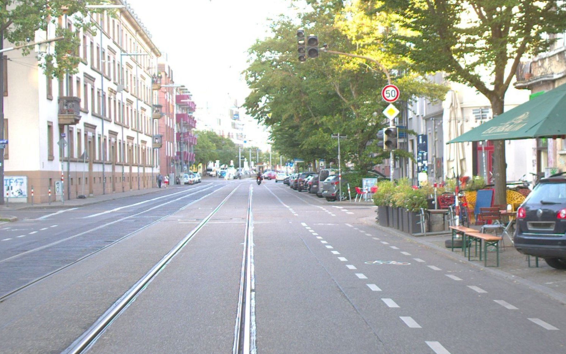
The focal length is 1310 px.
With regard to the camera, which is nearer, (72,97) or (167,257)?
(167,257)

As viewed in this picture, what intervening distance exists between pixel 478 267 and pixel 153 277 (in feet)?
18.2

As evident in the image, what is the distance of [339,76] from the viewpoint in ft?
222

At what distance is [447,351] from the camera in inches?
450

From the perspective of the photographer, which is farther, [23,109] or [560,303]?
[23,109]

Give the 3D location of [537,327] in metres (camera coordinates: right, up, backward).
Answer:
(2.59, -1.52, -13.33)

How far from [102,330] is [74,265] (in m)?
9.58

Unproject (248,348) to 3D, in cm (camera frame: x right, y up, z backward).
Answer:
(-31, -152, -1171)

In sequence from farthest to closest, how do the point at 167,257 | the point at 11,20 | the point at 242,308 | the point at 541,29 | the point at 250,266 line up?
the point at 11,20
the point at 541,29
the point at 167,257
the point at 250,266
the point at 242,308

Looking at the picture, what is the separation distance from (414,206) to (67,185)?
38807 millimetres

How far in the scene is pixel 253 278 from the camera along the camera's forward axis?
19.2m

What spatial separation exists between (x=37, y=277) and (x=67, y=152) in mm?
52542

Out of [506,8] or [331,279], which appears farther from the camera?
[506,8]

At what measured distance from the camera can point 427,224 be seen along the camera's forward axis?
105 ft

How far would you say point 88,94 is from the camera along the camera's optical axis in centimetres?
7994

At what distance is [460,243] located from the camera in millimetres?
26795

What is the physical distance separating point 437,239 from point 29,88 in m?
40.4

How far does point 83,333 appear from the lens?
12.7 m

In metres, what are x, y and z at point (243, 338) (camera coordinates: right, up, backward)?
(-0.37, -1.51, -12.20)

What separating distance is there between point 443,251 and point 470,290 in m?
8.66

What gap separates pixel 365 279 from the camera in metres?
18.9

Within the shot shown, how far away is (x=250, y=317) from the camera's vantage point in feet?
46.5

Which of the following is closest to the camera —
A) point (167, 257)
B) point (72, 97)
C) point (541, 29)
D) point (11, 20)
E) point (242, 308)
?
point (242, 308)
